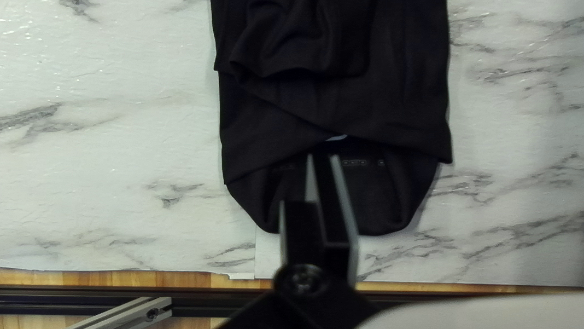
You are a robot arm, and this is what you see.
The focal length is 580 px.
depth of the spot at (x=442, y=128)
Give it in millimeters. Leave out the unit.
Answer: 480
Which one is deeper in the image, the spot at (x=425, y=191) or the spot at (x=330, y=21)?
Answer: spot at (x=425, y=191)
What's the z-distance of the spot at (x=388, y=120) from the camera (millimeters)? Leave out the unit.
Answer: 458
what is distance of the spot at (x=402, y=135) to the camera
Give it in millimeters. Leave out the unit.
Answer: 462
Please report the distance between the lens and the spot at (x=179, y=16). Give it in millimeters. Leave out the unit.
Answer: 460
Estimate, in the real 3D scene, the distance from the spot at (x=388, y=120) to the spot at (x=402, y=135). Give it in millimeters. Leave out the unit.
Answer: 17
